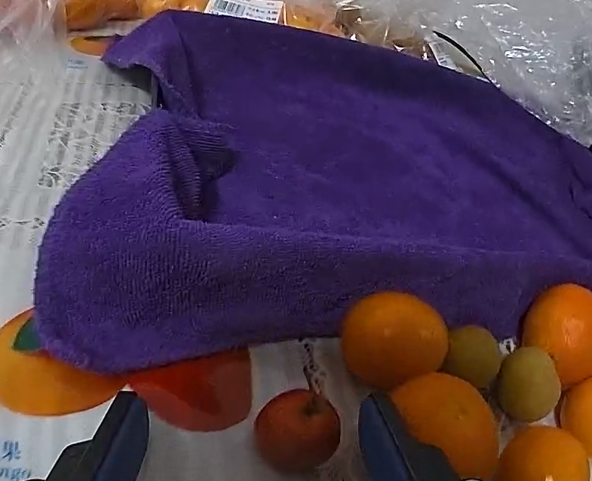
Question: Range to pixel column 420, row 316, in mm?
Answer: Approx. 142 millimetres

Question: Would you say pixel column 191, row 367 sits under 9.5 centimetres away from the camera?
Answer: No

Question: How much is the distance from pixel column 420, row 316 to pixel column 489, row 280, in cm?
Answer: Approx. 3.9 centimetres

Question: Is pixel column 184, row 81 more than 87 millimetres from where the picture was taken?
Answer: Yes

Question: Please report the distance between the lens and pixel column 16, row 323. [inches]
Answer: Approx. 4.9 inches

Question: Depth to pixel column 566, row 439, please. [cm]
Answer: Approx. 12.3 centimetres

